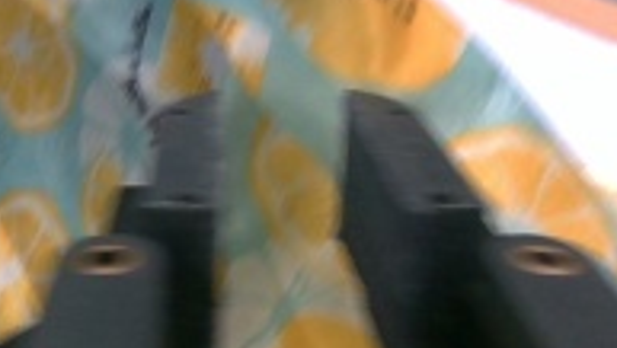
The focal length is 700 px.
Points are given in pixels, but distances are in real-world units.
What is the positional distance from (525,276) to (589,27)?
1.790 feet

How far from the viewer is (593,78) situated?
0.491 metres

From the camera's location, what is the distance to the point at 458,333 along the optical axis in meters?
0.081

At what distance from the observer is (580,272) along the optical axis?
0.071 m

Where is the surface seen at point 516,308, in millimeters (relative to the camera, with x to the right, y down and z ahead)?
(18, 12, 66)

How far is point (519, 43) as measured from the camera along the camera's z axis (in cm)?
52.5

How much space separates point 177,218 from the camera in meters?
0.077

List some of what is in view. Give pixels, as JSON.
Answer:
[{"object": "bag", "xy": [62, 43]}]

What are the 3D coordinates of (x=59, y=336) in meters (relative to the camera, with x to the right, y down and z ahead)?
(-0.022, 0.014, 0.059)

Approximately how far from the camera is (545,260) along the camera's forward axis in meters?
0.073

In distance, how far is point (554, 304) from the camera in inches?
2.60

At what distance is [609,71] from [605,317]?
18.63 inches

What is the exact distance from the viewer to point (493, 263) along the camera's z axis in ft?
0.236
